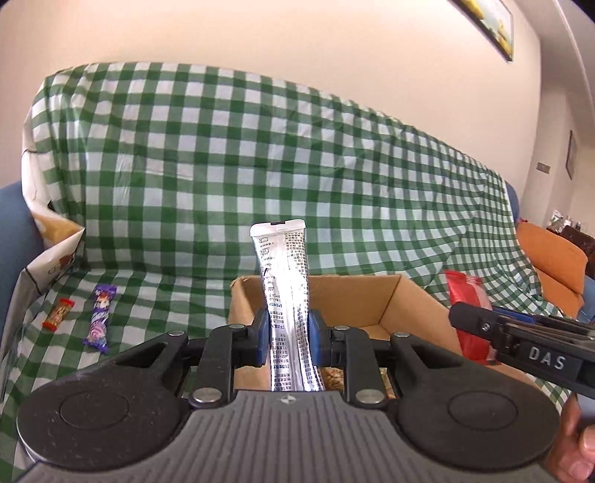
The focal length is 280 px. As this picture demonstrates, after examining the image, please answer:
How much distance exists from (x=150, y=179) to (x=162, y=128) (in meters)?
0.11

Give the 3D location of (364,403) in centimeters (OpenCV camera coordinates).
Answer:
(1.8, 3.7, 5.7)

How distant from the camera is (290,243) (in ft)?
0.58

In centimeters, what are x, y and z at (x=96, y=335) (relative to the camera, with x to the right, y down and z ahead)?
(-26.3, 11.9, 29.6)

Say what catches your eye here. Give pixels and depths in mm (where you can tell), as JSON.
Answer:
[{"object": "big sofa", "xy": [14, 230]}, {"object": "orange cushion", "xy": [550, 260]}, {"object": "purple bar", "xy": [100, 319], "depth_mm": 315}, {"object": "small red candy", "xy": [58, 314], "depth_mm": 304}, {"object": "long silver snack packet", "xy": [282, 275], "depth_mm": 163}, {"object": "brown cardboard box", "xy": [409, 308], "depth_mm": 413}]

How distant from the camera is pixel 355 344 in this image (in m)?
0.09

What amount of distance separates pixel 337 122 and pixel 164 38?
49.9cm

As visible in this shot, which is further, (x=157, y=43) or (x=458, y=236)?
(x=458, y=236)

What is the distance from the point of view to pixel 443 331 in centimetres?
34.9

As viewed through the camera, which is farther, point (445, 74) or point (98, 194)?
point (445, 74)

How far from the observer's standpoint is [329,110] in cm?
59.4

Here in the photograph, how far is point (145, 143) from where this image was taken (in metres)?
0.43

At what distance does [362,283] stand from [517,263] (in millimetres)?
1030

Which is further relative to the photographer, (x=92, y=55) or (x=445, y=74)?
(x=445, y=74)

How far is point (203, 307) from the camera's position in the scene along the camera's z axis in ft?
1.47

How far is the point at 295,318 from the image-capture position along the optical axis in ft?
0.47

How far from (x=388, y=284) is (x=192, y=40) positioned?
0.72 m

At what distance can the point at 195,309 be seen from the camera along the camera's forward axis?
1.425 ft
